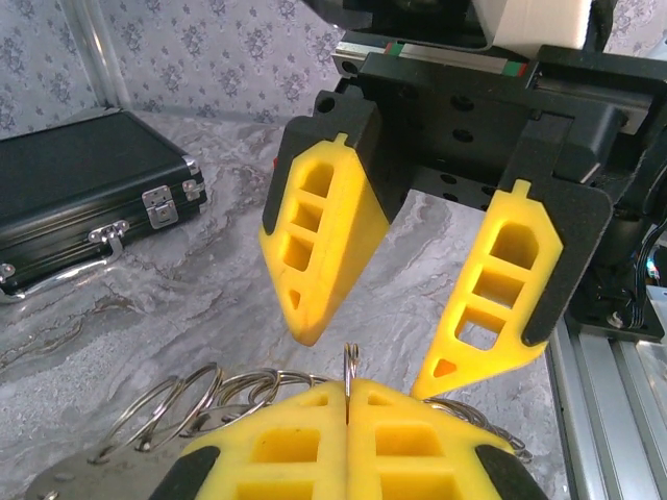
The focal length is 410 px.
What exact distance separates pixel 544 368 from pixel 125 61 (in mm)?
819

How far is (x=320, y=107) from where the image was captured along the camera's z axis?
13.0cm

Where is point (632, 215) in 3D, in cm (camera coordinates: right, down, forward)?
(23.7, -2.9, 32.7)

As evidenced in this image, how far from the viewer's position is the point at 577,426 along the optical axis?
0.267 m

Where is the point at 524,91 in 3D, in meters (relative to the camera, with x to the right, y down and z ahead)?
(0.048, -0.041, 0.104)

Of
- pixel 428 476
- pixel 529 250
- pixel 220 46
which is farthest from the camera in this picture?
pixel 220 46

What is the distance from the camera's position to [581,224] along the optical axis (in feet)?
0.308

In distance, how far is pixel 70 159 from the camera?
1.350ft

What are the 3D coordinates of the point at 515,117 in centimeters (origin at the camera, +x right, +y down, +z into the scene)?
(4.7, -3.6, 10.8)

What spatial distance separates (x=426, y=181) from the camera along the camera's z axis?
0.160 metres

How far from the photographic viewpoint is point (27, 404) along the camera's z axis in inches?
10.90

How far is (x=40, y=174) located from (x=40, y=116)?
14.17 inches

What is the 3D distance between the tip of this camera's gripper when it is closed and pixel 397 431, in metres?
0.024

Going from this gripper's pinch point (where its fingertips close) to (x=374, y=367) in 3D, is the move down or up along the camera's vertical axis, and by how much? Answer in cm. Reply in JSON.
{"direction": "down", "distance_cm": 5.1}

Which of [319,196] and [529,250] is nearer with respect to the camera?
[529,250]

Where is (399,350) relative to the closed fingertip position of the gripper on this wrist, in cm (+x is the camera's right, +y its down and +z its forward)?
(4.5, 4.1, 22.0)

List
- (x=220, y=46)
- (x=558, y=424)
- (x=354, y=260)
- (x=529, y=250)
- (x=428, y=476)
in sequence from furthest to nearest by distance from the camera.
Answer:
(x=220, y=46), (x=558, y=424), (x=354, y=260), (x=529, y=250), (x=428, y=476)

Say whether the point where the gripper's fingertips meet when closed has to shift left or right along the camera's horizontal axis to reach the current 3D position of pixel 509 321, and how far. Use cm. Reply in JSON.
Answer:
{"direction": "right", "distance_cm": 4.1}

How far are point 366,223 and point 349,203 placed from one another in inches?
0.74

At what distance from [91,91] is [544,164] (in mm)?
865

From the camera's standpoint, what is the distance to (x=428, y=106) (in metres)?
0.121

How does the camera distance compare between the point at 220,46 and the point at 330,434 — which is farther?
the point at 220,46

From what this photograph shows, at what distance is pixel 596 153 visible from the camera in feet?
0.308

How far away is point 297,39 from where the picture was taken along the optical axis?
634mm

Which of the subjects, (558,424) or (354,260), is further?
(558,424)

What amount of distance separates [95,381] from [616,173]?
330mm

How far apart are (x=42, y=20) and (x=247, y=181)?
18.44 inches
